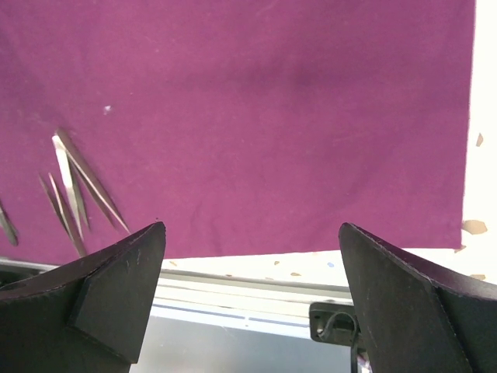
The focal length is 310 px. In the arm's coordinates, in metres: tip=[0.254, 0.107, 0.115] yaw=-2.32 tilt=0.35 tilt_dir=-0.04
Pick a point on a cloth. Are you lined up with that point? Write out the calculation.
Cloth: pixel (265, 123)
Spot straight below the gripper: (285, 138)
Offset right in the image ≈ -0.015 m
Offset up in the image ≈ 0.010 m
Image right, in the arm's axes = (cos(yaw), sin(yaw)) = (cos(-2.32), sin(-2.32)) = (-0.681, -0.732)
Image up, in the arm's axes = (-sin(yaw), cos(yaw)) = (0.732, -0.681)
Move = offset right × image right + offset up × image up = -0.015 × (-0.681, -0.732) + 0.010 × (0.732, -0.681) = (0.018, 0.004) m
Target = tip + move = (0.254, 0.107) + (0.018, 0.004) = (0.272, 0.111) m
Length of the move = √(0.018² + 0.004²) = 0.018 m
Lined up (within 0.02 m)? 0.018 < 0.02, so yes
